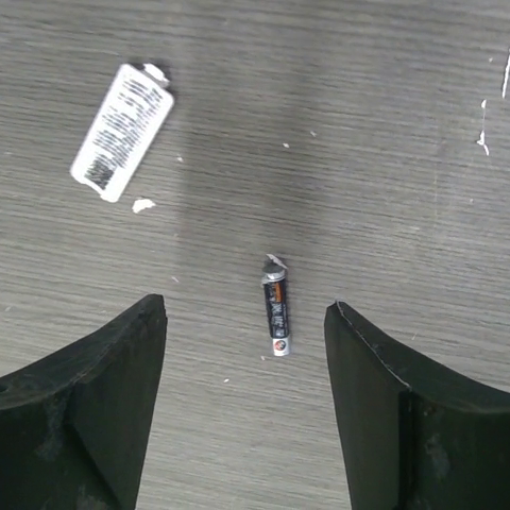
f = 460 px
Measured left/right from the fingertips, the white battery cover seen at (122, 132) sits 0.051 m left.
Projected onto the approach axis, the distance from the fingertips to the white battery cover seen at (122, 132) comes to 0.076 m.
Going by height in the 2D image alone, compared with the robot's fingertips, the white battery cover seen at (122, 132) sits higher.
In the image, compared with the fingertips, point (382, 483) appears lower.
